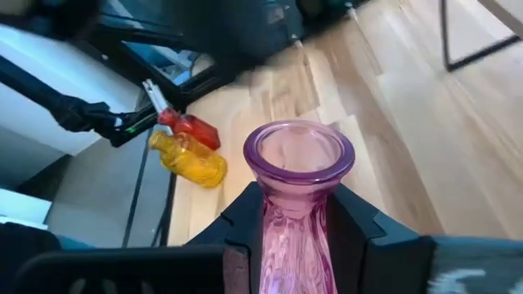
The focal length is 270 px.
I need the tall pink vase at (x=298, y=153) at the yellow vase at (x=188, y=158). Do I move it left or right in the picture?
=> left
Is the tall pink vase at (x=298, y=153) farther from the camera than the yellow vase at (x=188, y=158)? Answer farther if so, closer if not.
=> closer
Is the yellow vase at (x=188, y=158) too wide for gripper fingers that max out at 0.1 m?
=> no
